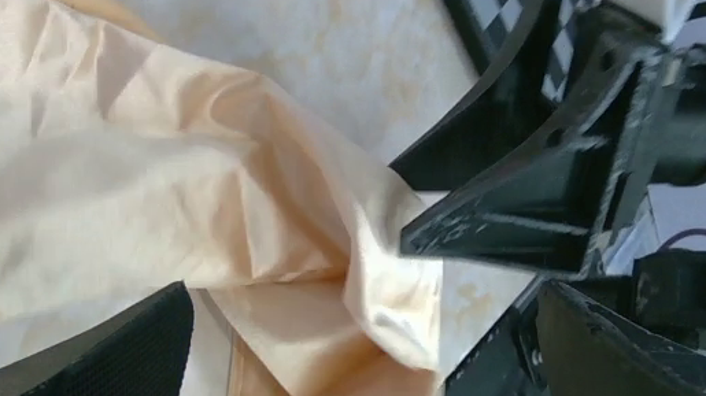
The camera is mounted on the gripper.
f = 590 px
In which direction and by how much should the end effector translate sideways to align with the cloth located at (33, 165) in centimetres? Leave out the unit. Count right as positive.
-14
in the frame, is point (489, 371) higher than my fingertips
no
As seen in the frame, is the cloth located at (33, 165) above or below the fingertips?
above
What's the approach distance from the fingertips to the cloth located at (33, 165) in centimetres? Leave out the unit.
9
